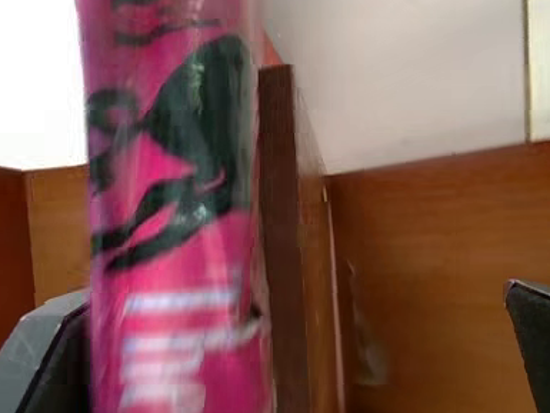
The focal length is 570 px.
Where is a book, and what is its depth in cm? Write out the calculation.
Location: (173, 285)
Endpoints: (91, 261), (261, 256)
Apparent size = sqrt((261 - 91)^2 + (261 - 256)^2) = 170 px
Actual size: about 2.2 cm
Depth = focal length * actual size / apparent size = 570 * 2.2 / 170 = 7.4 cm
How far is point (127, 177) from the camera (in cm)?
6.8
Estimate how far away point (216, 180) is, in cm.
6.9
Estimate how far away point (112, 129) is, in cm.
6.9
